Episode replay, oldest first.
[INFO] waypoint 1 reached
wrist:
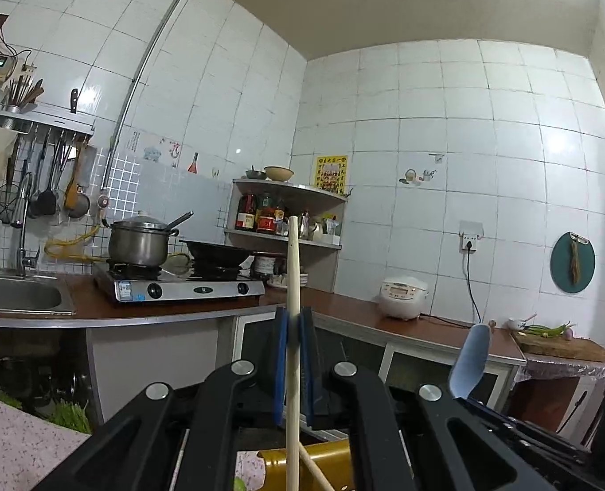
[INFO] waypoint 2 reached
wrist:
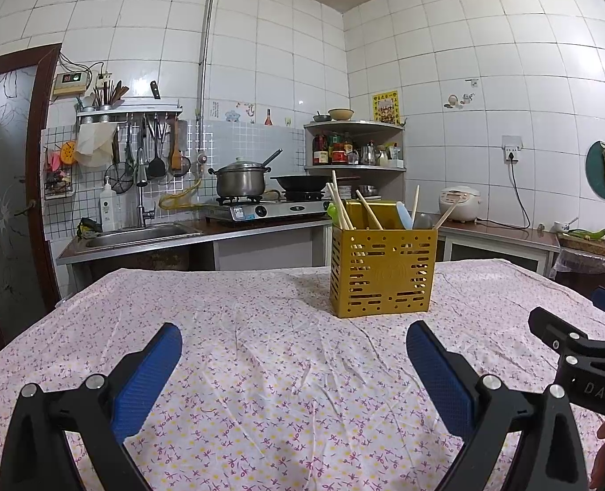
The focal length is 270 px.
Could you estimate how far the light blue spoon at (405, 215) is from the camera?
398 mm

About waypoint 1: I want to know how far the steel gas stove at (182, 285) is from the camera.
896 mm

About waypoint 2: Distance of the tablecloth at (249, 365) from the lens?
268 mm

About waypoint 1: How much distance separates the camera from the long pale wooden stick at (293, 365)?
115 mm

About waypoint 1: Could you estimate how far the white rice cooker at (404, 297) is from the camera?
1191 mm

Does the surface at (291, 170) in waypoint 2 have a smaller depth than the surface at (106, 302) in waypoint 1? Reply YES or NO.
NO

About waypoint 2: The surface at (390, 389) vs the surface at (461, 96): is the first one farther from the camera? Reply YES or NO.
NO

